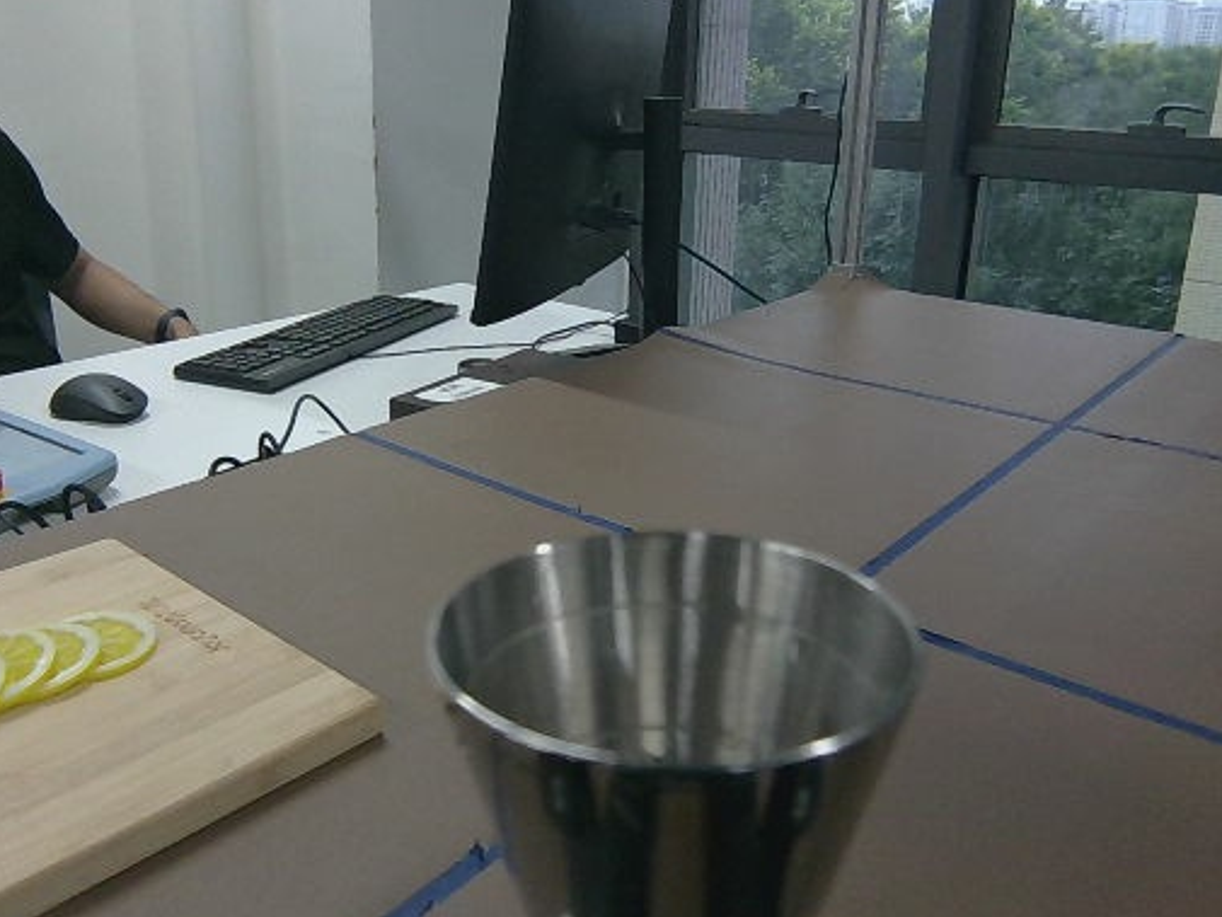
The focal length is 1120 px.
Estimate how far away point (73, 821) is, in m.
0.403
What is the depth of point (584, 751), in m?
0.093
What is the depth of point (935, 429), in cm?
88.9
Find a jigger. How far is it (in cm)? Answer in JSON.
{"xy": [676, 712], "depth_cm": 13.7}
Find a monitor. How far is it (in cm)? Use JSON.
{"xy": [584, 39], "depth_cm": 109.8}
